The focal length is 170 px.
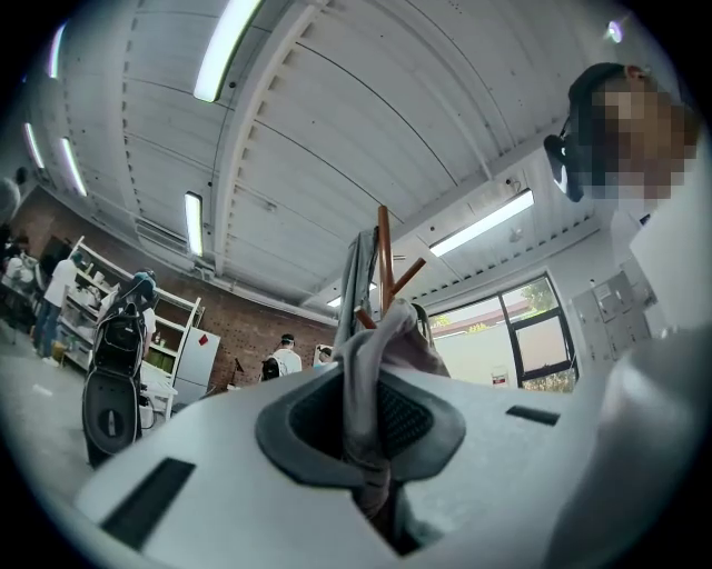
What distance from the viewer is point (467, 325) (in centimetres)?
288.8

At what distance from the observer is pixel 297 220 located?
2016 mm

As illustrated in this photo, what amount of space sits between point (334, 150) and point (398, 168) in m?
0.62

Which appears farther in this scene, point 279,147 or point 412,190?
point 412,190

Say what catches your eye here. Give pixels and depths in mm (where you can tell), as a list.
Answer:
- stand [384,256]: 405 mm
- grey cloth [362,389]

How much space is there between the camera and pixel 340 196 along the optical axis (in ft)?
5.59

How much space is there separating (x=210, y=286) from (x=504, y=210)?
494.5 centimetres

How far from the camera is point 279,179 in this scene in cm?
152.6

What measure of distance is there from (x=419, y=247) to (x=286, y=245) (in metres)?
1.99

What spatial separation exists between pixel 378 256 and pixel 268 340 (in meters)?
3.76

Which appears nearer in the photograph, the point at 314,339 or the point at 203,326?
the point at 203,326

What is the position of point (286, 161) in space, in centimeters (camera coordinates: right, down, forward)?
(-68.5, -119.2, 136.2)

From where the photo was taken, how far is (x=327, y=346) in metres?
4.16

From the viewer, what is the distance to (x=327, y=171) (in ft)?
4.81

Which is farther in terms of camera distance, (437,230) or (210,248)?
(210,248)

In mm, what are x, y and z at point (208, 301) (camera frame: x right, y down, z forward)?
(-3072, 389, 2815)

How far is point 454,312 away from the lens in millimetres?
3204

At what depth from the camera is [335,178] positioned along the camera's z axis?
5.006 ft
